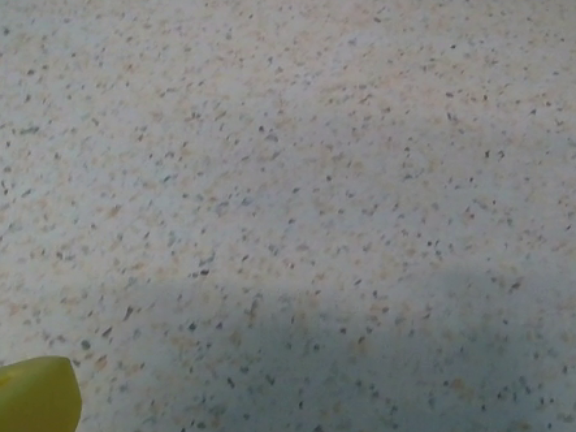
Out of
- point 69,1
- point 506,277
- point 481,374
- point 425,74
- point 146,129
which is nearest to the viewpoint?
point 481,374

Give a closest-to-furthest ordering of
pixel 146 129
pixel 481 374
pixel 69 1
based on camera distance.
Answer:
pixel 481 374 → pixel 146 129 → pixel 69 1

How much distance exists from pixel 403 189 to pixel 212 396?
107 millimetres

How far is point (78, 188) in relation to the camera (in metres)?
0.201

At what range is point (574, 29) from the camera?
0.908 feet

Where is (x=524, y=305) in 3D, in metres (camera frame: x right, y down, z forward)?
(0.084, 0.032, 0.176)

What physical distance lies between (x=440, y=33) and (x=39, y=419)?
0.842 feet

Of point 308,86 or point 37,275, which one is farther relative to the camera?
point 308,86

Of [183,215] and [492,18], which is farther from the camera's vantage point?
[492,18]

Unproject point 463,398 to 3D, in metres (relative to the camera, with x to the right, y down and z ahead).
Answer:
(0.055, 0.057, 0.157)

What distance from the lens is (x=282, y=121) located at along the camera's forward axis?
225 mm

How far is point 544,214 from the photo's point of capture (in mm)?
200

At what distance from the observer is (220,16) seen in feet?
0.887

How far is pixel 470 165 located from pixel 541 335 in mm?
77

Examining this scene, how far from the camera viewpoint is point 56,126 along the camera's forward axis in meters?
0.220

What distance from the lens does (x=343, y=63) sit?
25.1 cm

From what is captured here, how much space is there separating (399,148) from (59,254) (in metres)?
0.140

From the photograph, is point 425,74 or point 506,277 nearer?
point 506,277

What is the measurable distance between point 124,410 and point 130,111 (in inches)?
5.01

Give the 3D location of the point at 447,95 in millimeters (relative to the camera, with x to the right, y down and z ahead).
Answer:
(77, -58, 240)

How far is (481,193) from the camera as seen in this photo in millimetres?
205

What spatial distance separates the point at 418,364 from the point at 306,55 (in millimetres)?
160

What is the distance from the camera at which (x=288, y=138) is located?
0.721ft
